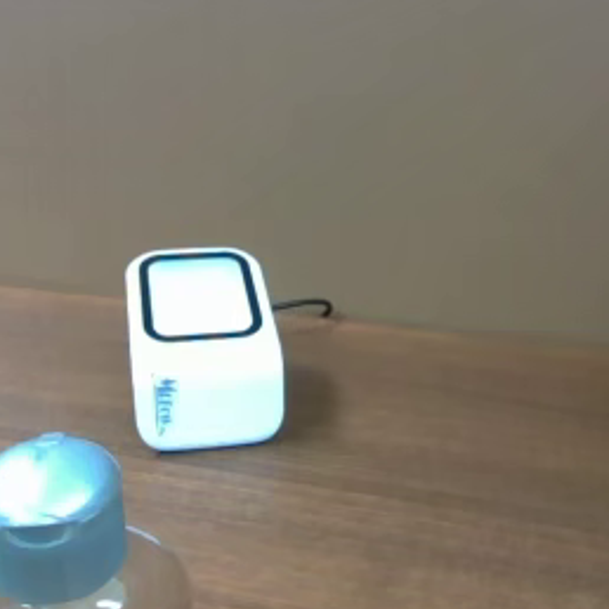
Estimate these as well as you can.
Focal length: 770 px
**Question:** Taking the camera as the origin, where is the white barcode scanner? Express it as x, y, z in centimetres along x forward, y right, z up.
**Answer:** (46.4, -6.0, 0.0)

